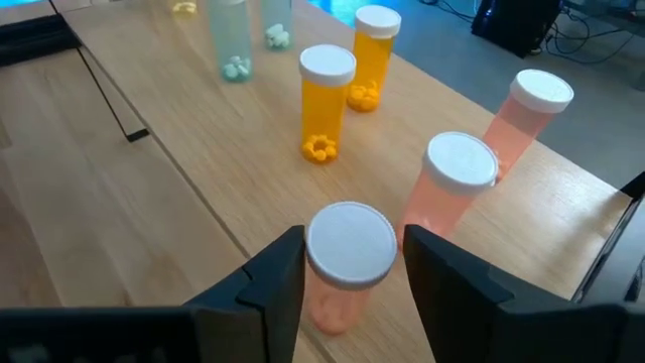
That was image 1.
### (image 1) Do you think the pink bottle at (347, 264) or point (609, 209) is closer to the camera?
the pink bottle at (347, 264)

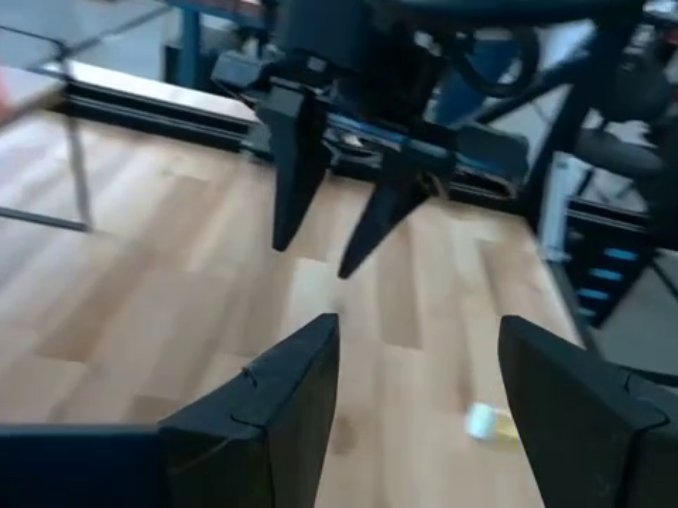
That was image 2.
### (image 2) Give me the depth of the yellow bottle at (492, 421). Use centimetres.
35.9 cm

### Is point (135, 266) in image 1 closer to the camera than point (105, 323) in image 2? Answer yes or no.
yes

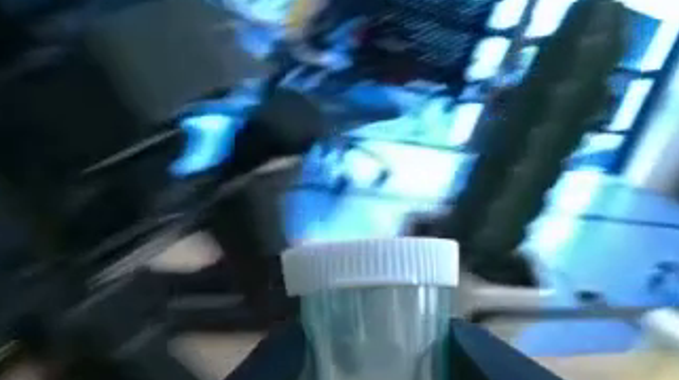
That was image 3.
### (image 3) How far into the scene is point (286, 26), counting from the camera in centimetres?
327.0 cm

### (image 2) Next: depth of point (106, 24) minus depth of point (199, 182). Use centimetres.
283.4 cm

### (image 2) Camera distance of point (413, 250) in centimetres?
54.9 cm

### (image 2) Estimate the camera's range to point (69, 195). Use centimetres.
51.3 cm

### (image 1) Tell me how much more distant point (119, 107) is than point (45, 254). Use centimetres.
12.8 cm

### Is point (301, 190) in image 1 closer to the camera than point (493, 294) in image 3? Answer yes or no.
yes

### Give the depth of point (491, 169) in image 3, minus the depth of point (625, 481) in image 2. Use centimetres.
45.5 cm

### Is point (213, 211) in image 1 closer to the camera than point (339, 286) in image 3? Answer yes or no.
no

